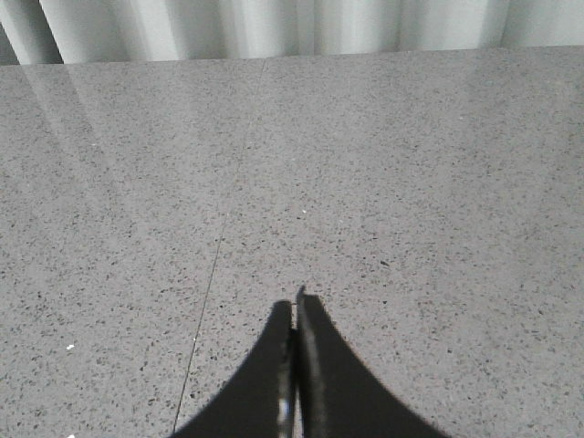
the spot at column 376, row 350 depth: 27.0cm
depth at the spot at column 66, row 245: 35.4cm
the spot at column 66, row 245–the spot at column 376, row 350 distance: 24.8cm
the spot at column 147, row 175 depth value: 41.5cm
